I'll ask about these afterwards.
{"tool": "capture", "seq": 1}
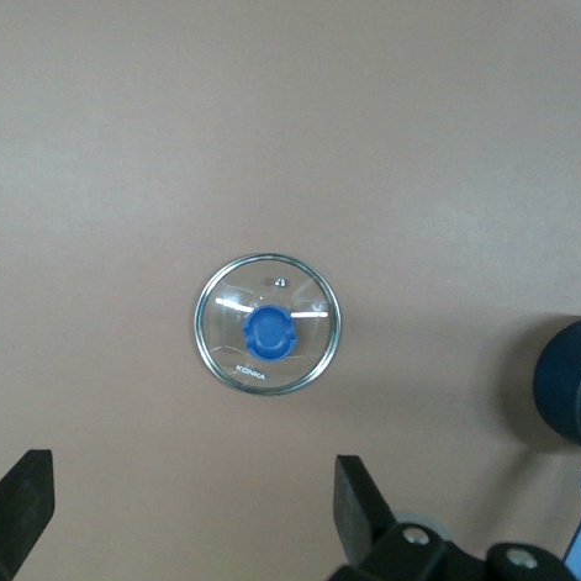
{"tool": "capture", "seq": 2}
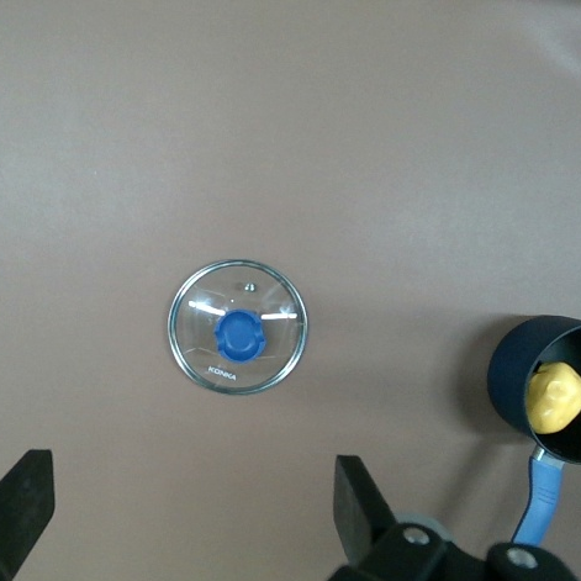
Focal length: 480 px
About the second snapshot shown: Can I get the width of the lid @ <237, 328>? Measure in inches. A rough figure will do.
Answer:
7 inches.
